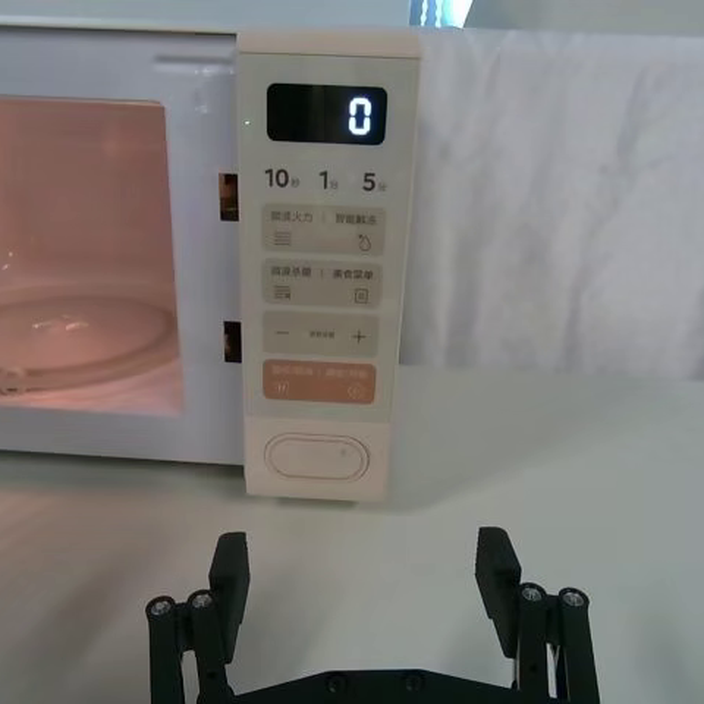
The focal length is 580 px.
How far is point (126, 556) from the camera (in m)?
0.301
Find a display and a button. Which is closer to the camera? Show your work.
Display: at (304, 113), depth ≈ 25.3 cm
Button: at (338, 458), depth ≈ 32.2 cm
Depths: 25.3 < 32.2
Closer: display
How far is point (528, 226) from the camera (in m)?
0.600
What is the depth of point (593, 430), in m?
0.449
